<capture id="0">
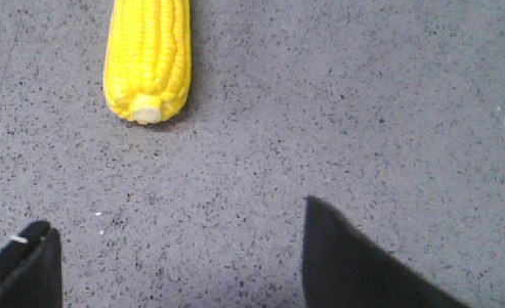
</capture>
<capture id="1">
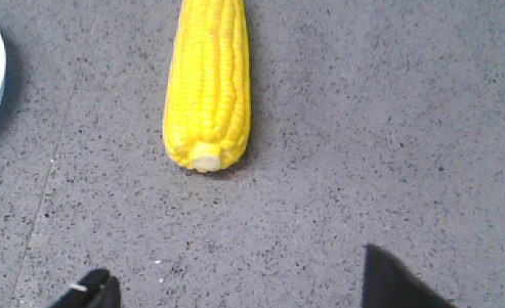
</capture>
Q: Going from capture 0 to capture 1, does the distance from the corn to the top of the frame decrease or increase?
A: increase
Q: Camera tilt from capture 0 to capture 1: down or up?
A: up
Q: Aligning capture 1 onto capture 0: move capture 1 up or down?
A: up
